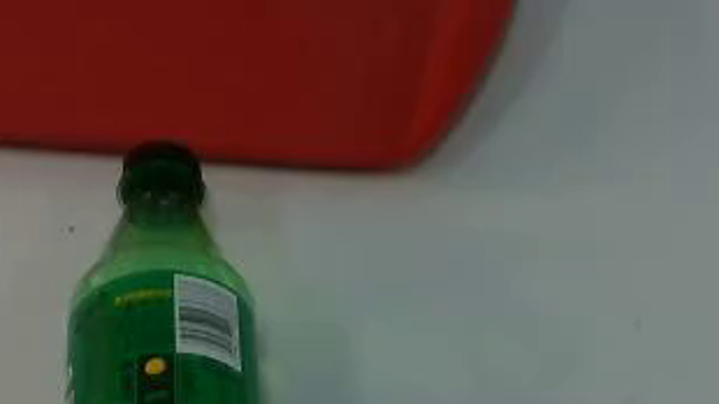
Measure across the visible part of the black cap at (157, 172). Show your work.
Actual size ≈ 2.7 cm
Opposite edges: (124, 172), (200, 174)
Apparent size = √((200 − 124)² + (174 − 172)²) = 76 px
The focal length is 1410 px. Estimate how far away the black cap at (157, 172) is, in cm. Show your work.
Depth = focal length × actual size / apparent size = 1410 × 2.7 / 76 = 50.1 cm
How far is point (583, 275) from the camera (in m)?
0.538
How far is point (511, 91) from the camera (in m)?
0.608
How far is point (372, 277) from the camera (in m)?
0.539
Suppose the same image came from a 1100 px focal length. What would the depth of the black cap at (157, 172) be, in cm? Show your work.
Depth = focal length × actual size / apparent size = 1100 × 2.7 / 76 = 39.1 cm
